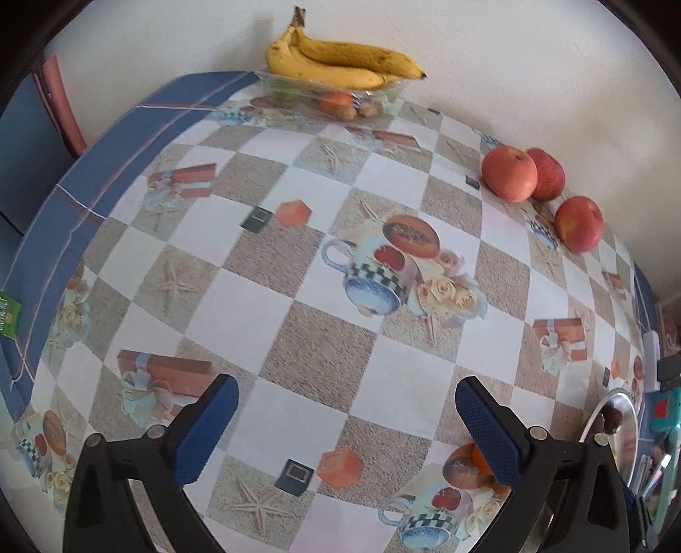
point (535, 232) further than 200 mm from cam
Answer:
Yep.
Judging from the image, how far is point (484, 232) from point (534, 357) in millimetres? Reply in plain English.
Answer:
Approximately 128 mm.
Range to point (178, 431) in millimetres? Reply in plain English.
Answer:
Approximately 63 mm.
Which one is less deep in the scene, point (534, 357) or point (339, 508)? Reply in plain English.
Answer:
Should be point (339, 508).
